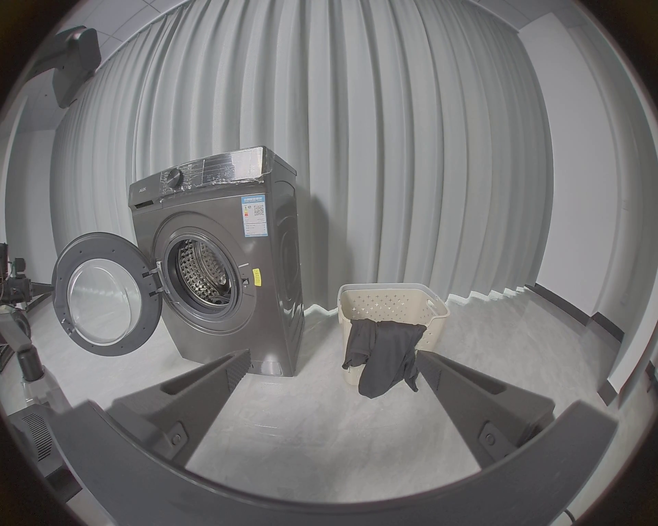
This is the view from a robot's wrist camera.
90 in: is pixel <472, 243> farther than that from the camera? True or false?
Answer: false
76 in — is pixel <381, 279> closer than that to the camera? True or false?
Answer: true
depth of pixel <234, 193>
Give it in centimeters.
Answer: 42.4 cm
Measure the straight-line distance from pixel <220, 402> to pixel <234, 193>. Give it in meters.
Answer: 0.484 m
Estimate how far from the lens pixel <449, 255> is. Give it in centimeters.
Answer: 105.4 cm
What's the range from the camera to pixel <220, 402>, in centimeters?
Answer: 6.2 cm
